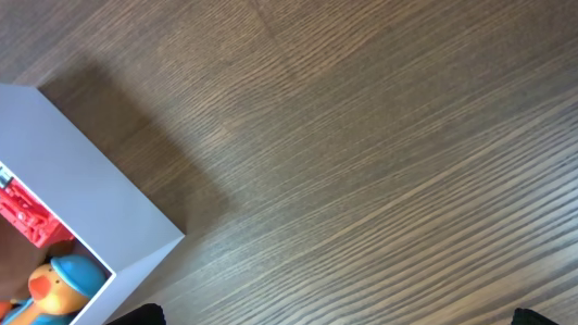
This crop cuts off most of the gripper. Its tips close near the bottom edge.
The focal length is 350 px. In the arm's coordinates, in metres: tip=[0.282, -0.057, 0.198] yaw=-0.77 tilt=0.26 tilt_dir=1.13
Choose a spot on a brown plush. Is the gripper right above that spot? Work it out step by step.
Brown plush: at (17, 255)
Spot straight below the gripper: (359, 191)
Gap right in the picture ≈ -0.284 m
Gap up in the picture ≈ -0.053 m
Picture right, in the arm's axes = (cos(yaw), sin(yaw)) = (cos(-0.77), sin(-0.77)) = (0.718, -0.696)
Picture up, in the arm's axes = (-sin(yaw), cos(yaw)) = (0.696, 0.718)
Move = gap right × picture right + gap up × picture up = -0.284 × (0.718, -0.696) + (-0.053) × (0.696, 0.718) = (-0.241, 0.160) m
Target = tip + move = (0.282, -0.057) + (-0.241, 0.160) = (0.041, 0.103) m
Length of the move = √((-0.241)² + 0.160²) = 0.289 m
Lined up (within 0.02 m)? 0.289 ≥ 0.02, so no
